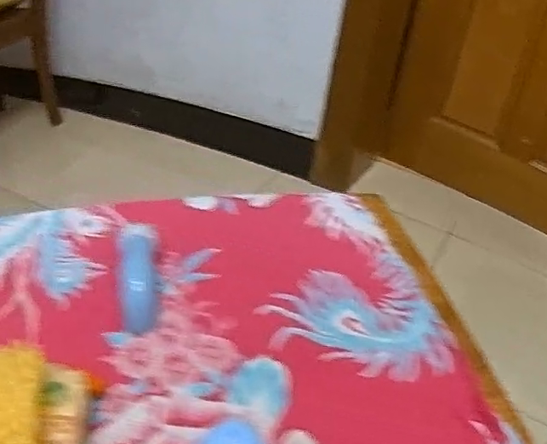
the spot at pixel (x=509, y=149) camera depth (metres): 1.38
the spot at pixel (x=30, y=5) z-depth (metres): 1.47
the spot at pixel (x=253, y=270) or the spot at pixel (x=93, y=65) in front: spot at pixel (x=253, y=270)
